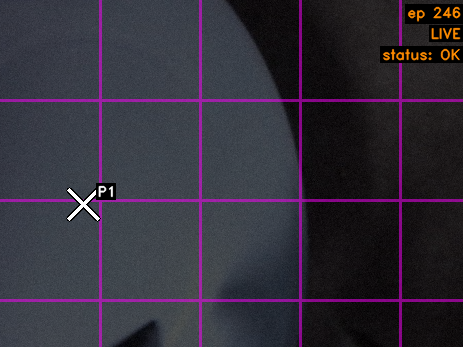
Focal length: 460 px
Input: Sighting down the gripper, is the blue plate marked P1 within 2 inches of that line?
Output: no
